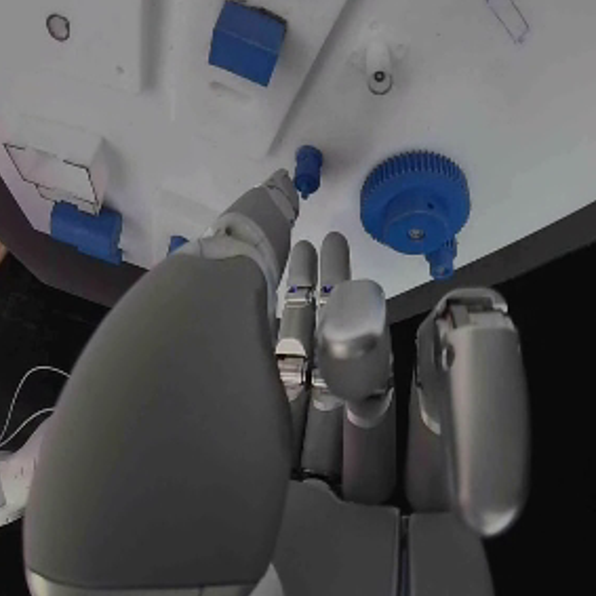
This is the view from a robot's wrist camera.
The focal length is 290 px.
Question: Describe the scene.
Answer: A grey robotic hand with metallic finger joints reaches over a white surface. Several blue parts sit on the surface, including a toothed gear and a block. The area beyond the surface is dark, with a white cable visible on the left.

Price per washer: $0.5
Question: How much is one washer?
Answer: $0.5

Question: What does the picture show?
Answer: It shows a grey robotic hand over a white board fitted with blue parts, including a gear.

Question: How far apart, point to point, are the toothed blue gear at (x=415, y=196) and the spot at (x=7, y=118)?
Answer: Roughly 25.4 cm in a straight line.

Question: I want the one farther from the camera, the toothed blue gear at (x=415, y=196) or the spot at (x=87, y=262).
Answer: I think the spot at (x=87, y=262).

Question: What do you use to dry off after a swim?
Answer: A towel

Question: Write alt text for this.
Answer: A robotic hand reaches toward blue parts on a white surface.

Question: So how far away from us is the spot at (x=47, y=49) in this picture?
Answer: 7.8 cm from the camera.

